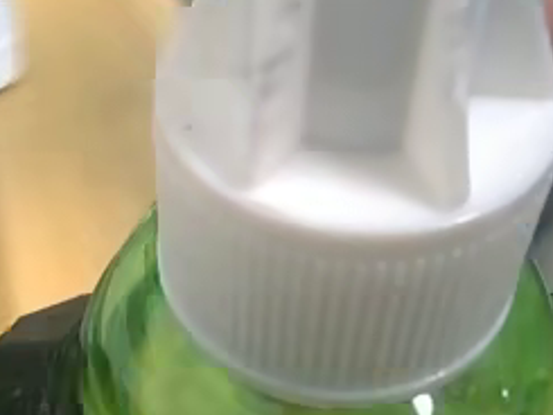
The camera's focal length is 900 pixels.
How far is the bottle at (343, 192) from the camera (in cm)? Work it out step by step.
Physical span ≈ 2.5 cm
Edge pixels: (159, 192), (547, 192)
Span in pixels = 547 - 159 = 388 px
Distance = focal length * physical span / span in pixels = 900 * 2.5 / 388 = 5.8 cm
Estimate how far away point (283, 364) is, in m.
0.058
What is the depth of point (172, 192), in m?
0.059
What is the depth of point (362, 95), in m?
0.053
